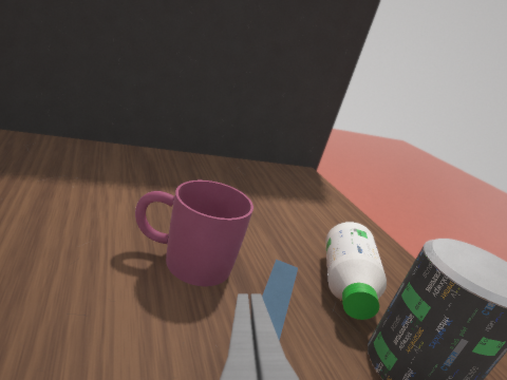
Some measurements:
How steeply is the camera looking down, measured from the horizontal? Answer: 24°
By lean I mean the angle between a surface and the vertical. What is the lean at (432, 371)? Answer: 0°
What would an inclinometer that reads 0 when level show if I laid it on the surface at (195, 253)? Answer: 87°
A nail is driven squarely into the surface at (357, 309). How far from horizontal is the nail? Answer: 0°
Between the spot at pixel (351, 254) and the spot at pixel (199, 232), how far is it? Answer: 15.1 centimeters
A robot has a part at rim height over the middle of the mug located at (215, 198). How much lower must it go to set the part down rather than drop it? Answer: 6.7 centimeters
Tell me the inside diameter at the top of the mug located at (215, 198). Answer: 6.7 centimeters
